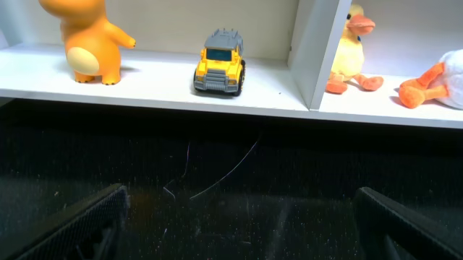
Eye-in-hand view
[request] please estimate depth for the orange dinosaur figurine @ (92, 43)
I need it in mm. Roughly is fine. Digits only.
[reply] 287
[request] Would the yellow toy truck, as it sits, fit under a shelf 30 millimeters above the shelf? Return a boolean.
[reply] False
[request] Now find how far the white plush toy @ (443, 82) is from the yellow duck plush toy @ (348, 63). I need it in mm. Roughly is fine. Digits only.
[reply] 122
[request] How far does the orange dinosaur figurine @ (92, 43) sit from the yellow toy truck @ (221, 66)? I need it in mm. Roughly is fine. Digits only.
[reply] 162
